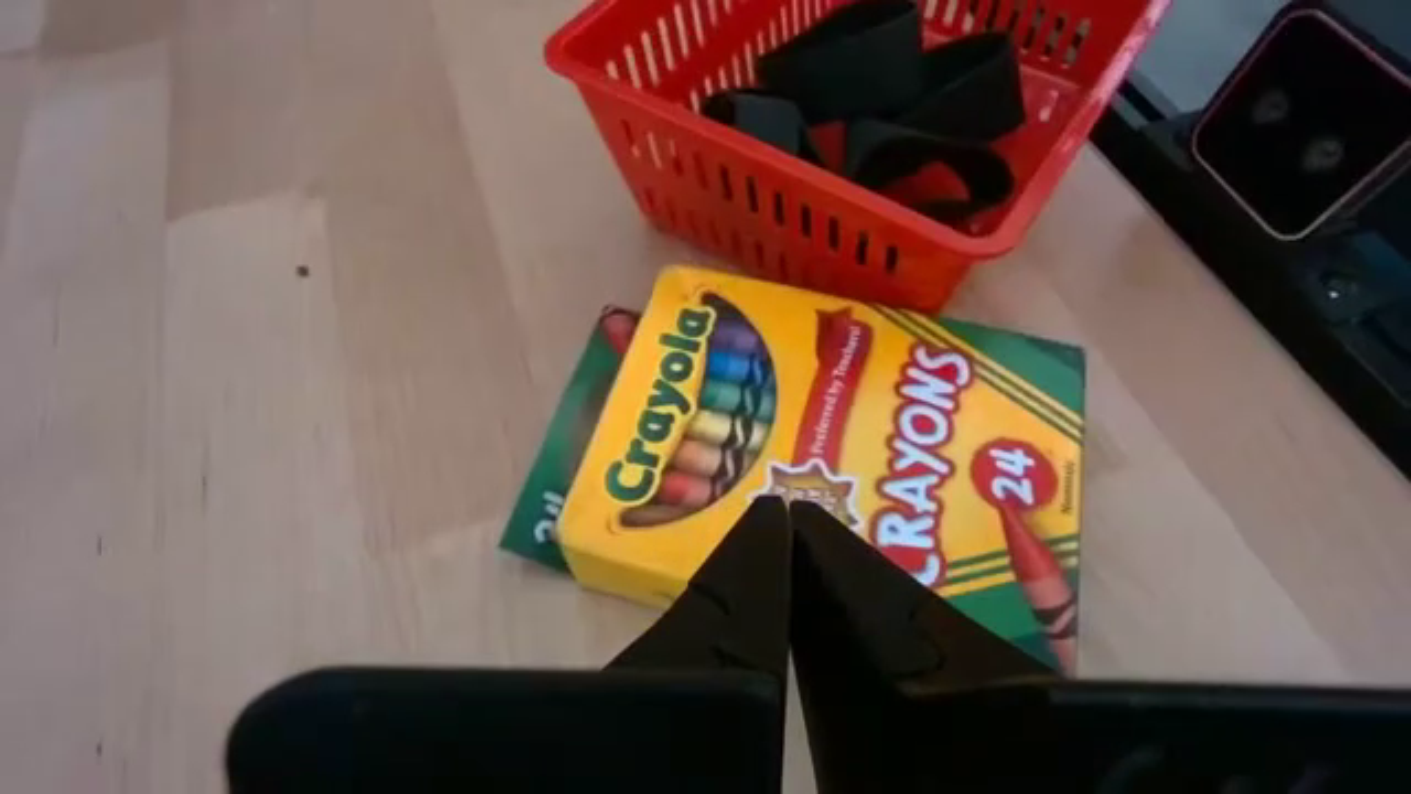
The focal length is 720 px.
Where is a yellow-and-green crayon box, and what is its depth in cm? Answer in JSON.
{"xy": [878, 411], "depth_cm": 15.6}
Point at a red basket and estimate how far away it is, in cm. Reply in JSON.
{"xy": [649, 54], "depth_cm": 19.7}
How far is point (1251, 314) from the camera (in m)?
0.202
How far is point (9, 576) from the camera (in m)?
0.171
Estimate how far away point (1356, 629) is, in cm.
15.7
